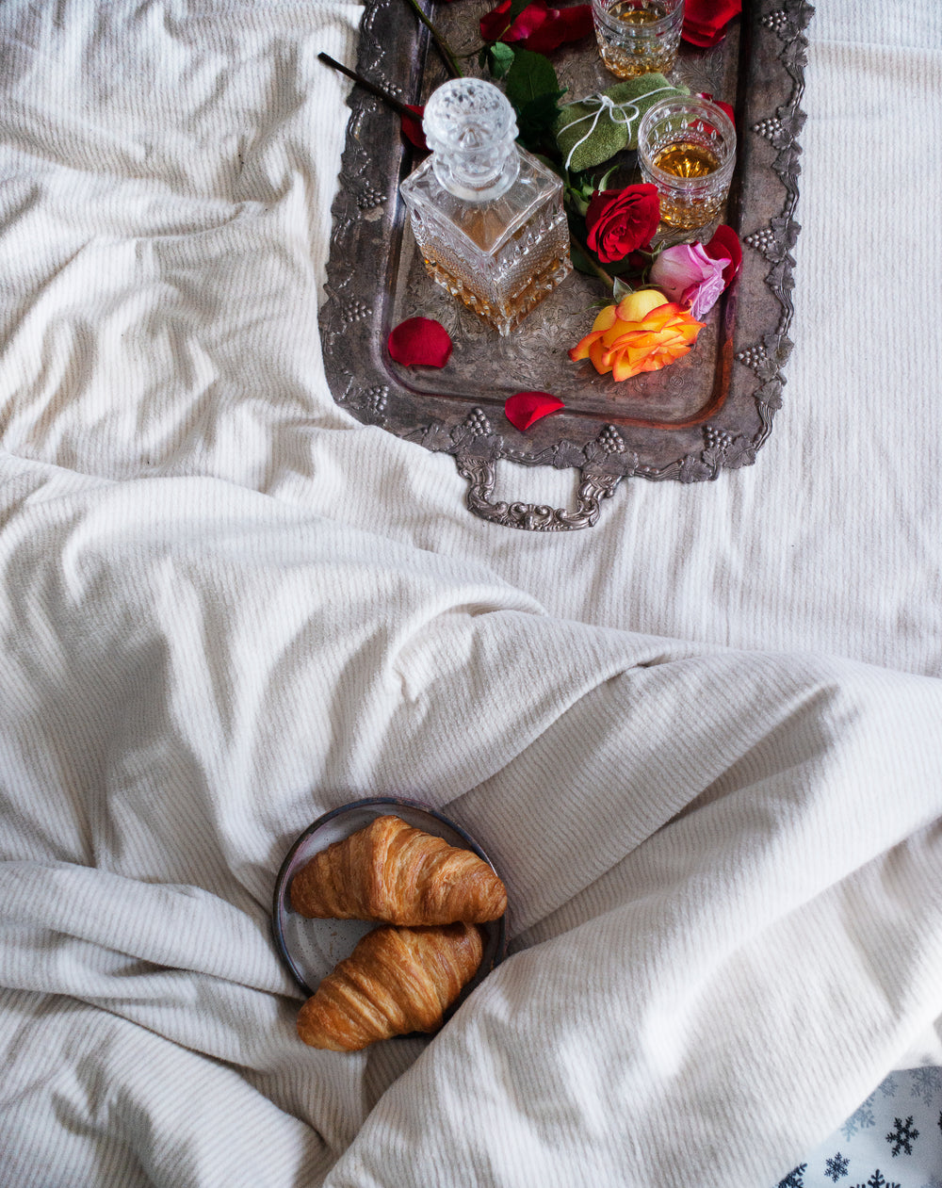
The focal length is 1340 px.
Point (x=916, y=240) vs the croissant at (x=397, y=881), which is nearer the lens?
croissant at (x=397, y=881)

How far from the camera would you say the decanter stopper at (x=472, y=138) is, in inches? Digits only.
35.3

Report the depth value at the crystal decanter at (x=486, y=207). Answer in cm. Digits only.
94.0

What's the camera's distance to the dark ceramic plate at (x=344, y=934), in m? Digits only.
0.864

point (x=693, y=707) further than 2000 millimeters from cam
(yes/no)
no

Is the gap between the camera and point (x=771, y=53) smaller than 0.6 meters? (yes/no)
no

